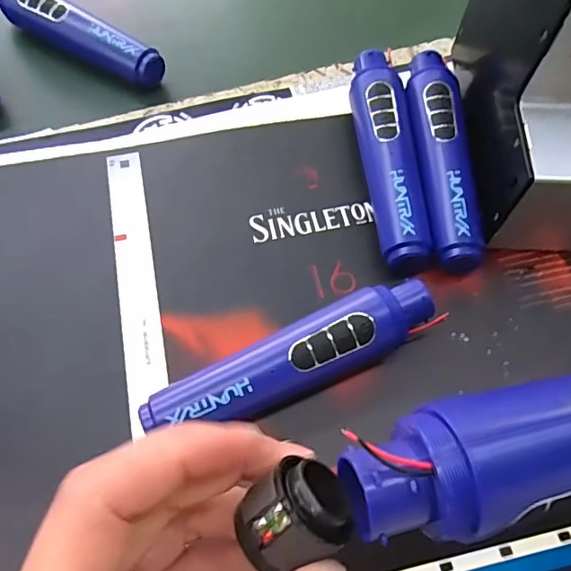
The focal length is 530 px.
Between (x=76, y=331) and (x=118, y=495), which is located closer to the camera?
(x=118, y=495)

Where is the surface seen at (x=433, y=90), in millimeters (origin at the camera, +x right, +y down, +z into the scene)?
(104, -137, 369)

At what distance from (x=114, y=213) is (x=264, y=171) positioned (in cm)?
11.1

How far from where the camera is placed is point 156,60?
0.418m

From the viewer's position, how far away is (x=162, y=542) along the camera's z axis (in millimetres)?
166

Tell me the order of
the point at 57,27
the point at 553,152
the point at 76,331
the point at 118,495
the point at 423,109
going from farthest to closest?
the point at 57,27, the point at 423,109, the point at 76,331, the point at 553,152, the point at 118,495

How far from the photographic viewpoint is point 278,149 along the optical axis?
1.296 feet

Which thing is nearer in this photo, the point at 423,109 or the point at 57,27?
the point at 423,109

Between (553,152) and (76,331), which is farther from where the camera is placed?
(76,331)

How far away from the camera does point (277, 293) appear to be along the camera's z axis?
34.2 cm

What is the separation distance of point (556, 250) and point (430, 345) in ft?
0.371

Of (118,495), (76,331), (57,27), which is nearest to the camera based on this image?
(118,495)

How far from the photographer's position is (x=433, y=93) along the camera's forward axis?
1.211 feet

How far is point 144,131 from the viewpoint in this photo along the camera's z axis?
1.307 ft

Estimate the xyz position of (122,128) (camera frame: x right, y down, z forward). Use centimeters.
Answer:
(-12.5, -12.0, 40.1)

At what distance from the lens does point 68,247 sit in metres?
0.354

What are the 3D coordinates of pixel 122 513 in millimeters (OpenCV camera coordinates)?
(-41, 57, 132)

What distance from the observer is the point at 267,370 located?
282mm

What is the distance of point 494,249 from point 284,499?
0.265m

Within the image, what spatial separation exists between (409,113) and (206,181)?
0.500 ft

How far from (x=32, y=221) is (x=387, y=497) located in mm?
321

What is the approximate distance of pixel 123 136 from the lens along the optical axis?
1.298 feet

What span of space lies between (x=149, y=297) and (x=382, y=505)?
22.9 cm
